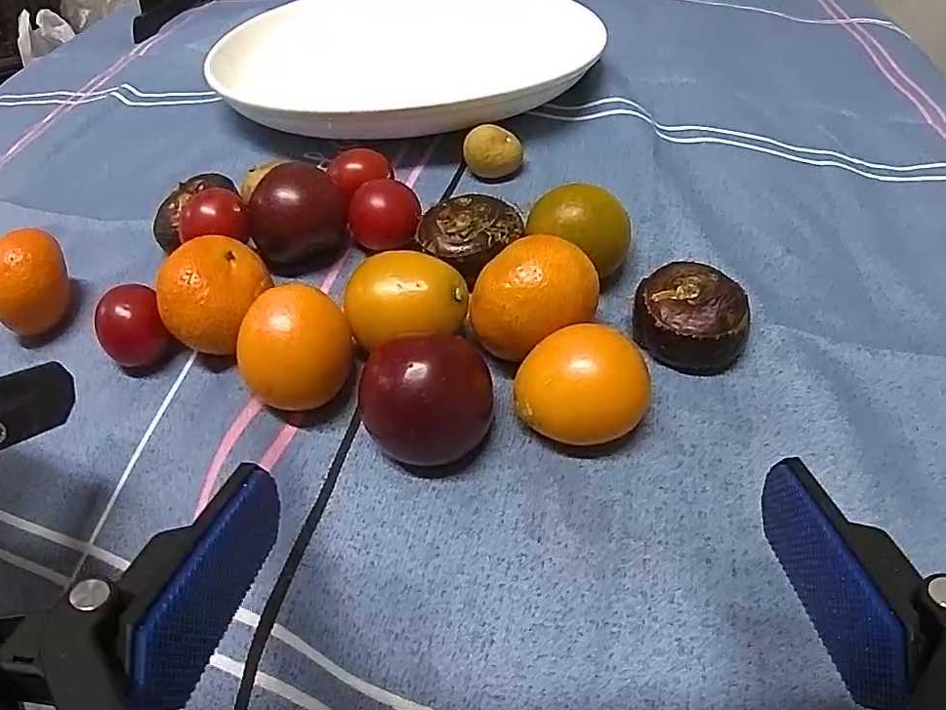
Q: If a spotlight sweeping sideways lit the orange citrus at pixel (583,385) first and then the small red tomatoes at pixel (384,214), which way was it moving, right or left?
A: left
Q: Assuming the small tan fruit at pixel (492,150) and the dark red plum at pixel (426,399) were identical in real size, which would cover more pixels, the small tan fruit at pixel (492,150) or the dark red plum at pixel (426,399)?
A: the dark red plum
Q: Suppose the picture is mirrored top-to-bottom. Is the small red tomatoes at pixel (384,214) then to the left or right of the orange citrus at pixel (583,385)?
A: left
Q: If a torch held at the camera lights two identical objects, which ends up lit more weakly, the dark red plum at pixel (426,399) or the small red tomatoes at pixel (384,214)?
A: the small red tomatoes
